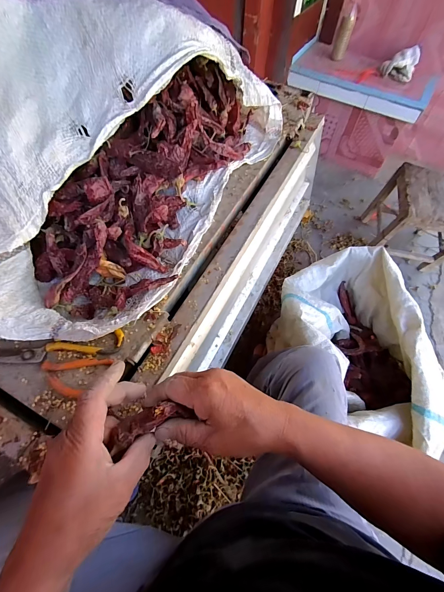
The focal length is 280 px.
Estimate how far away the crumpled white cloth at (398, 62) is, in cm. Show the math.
Edge pixels: (416, 44), (400, 82)
Actual size: about 18.9 cm
Size in the image = sqrt((416 - 400)^2 + (82 - 44)^2) = 41 px
Depth = focal length * actual size / size in the image = 280 * 18.9 / 41 = 129.1 cm
